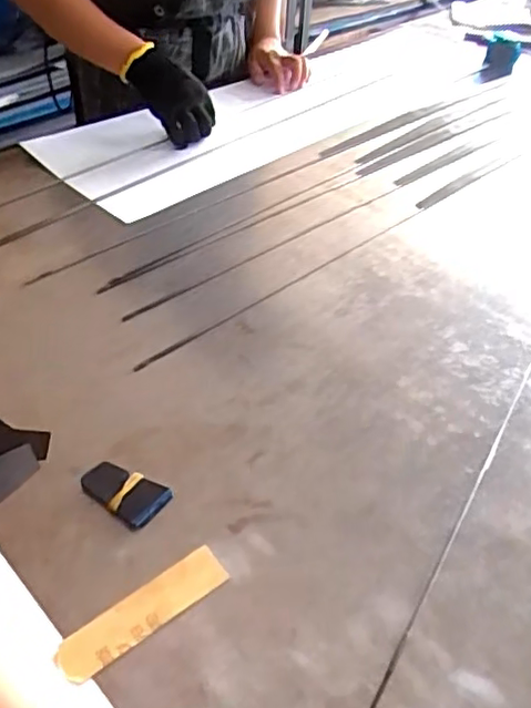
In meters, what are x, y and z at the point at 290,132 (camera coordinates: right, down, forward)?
(0.039, -0.342, 1.008)

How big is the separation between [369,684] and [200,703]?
112 millimetres

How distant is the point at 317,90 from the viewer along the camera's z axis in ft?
3.61

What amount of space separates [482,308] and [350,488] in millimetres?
290

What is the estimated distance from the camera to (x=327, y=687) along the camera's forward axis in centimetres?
43.8

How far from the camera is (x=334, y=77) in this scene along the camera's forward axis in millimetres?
1127

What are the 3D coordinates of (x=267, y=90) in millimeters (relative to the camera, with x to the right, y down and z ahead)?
(4, -452, 1119)

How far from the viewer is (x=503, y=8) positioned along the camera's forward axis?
59.80 inches

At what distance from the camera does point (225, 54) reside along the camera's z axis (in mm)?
1066

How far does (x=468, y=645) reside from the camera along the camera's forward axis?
1.516 ft

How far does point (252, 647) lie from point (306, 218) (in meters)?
0.54

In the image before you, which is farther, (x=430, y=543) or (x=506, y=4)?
(x=506, y=4)

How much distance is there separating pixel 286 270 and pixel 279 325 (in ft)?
0.29

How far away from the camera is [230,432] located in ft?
1.94

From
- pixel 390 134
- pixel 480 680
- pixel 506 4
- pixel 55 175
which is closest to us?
pixel 480 680

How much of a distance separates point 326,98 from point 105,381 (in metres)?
0.69

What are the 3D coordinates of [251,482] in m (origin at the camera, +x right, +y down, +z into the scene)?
(-0.012, 0.108, 0.553)

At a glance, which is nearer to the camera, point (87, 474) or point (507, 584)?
point (507, 584)

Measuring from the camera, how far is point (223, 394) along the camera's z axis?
62.6 cm

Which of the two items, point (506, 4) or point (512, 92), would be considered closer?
point (512, 92)

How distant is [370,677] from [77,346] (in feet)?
1.36

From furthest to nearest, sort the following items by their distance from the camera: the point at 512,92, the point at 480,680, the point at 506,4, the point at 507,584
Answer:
the point at 506,4
the point at 512,92
the point at 507,584
the point at 480,680

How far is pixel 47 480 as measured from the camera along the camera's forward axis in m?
0.55
